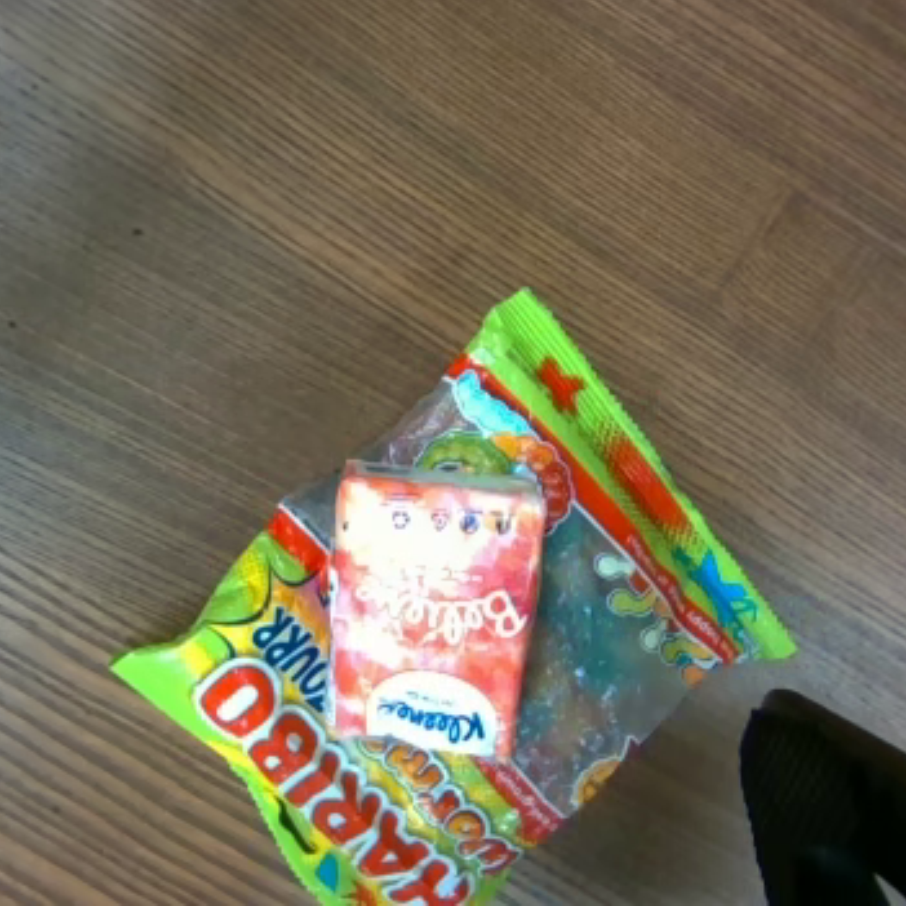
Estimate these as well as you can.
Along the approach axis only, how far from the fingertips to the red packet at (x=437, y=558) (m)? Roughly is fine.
Looks like 0.11 m.
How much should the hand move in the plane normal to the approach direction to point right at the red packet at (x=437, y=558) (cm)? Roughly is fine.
Shift 3 cm right and 5 cm down.
